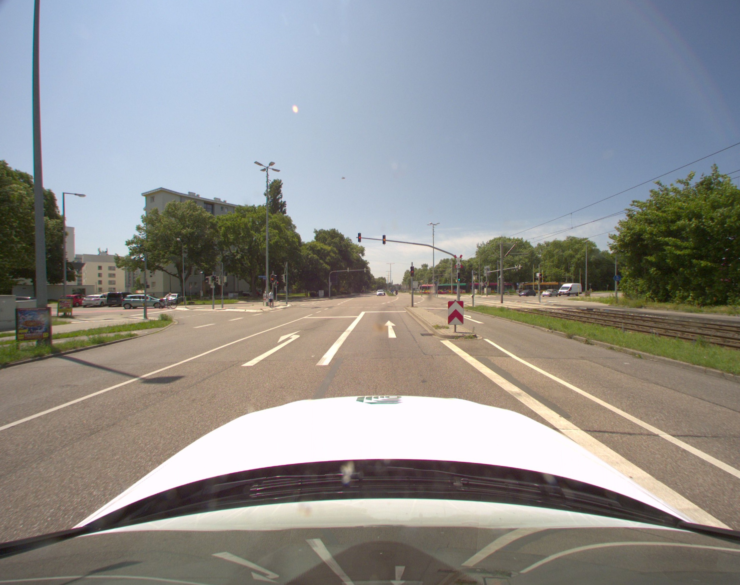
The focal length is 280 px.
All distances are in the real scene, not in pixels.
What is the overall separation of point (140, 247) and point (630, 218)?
67.3 meters

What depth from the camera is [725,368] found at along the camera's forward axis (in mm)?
5119

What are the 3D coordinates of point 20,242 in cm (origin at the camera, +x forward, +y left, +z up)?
(2148, 2754, 373)

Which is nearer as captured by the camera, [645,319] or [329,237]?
[645,319]

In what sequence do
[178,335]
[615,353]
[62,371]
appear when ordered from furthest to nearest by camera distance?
[178,335] → [615,353] → [62,371]

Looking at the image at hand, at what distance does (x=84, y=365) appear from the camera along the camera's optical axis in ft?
20.3

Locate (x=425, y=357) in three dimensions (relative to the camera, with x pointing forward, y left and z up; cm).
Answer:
(626, -113, -148)

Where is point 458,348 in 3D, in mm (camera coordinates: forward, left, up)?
(7108, -2126, -1452)

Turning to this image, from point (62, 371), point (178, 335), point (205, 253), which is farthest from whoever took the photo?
point (205, 253)

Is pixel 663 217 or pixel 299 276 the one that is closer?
pixel 663 217

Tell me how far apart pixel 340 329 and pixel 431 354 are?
5.01 metres

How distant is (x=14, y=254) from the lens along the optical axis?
20091 mm

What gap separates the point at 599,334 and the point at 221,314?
21.6 m

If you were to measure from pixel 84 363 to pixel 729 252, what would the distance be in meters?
34.3

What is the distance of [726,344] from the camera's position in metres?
8.18

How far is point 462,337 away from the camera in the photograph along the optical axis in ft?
27.7

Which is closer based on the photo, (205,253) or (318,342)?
(318,342)

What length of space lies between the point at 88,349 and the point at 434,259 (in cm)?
5065

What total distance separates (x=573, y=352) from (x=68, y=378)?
1086 cm

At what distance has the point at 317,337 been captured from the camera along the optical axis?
30.0 feet

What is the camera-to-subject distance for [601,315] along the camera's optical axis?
17949 millimetres

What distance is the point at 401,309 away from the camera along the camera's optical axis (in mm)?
20604

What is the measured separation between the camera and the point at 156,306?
90.4ft
